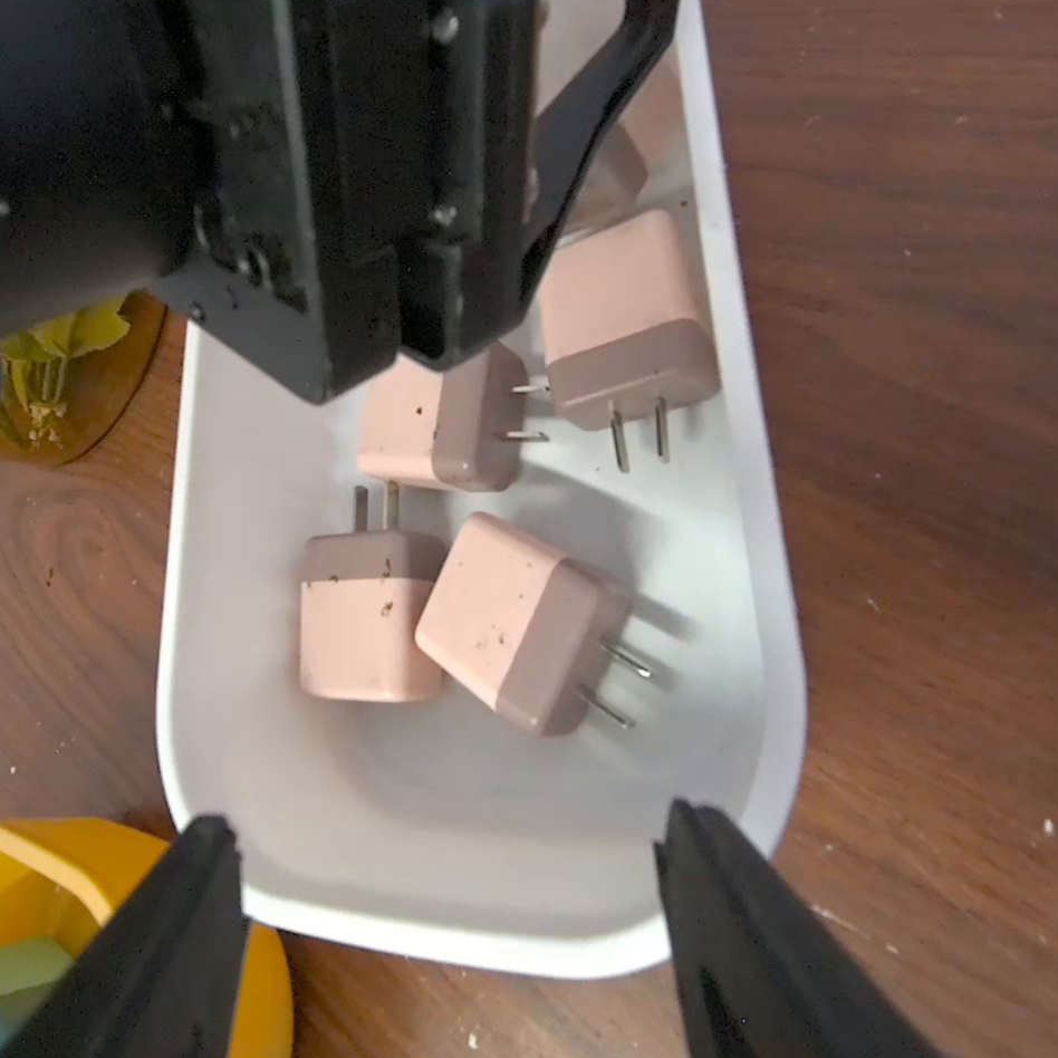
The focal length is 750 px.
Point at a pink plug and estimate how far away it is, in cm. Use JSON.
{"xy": [522, 618], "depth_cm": 19.7}
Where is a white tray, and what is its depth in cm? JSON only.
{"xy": [441, 837], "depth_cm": 20.7}
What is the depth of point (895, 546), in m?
0.181
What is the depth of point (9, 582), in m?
0.386
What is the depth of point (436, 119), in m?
0.093
